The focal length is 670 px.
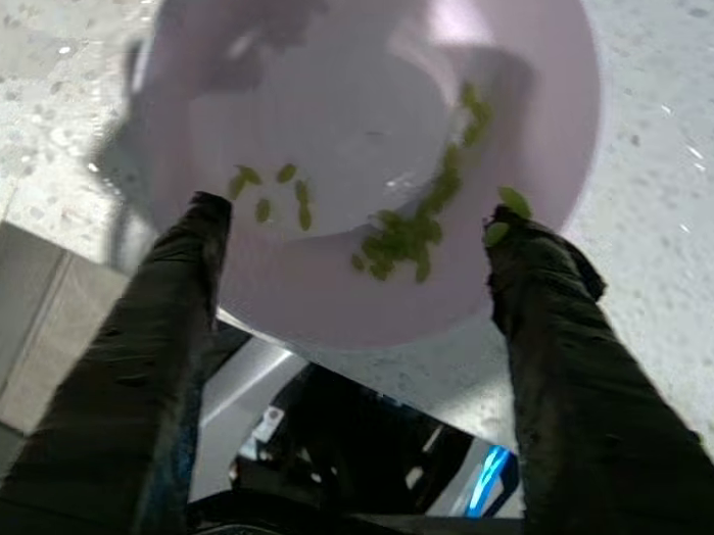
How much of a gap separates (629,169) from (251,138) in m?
0.131

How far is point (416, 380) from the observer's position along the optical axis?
0.815 feet

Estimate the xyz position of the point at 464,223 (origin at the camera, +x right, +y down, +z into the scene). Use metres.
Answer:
(0.034, -0.015, 0.222)

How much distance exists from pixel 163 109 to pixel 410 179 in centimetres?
8.2

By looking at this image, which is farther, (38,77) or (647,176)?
(647,176)

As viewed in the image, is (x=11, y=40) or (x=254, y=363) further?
(x=254, y=363)

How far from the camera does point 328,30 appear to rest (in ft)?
0.653

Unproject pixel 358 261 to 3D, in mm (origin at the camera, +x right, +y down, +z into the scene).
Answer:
(0, -2, 225)

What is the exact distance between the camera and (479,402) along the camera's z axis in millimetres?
260

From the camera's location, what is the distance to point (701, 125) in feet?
0.788

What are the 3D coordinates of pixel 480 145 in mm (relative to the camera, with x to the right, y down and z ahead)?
(39, -39, 221)

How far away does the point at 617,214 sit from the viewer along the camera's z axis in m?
0.246

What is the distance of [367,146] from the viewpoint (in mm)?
215

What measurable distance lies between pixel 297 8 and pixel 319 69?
19 mm

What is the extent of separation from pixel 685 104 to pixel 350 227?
120 mm

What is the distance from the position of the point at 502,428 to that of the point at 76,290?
16.6 centimetres

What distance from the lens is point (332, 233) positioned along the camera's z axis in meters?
0.224

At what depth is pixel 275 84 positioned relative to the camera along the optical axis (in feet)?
0.663

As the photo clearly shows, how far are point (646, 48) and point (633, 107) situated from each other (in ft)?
0.061

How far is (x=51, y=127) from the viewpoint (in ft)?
0.637

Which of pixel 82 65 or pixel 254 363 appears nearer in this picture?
pixel 82 65
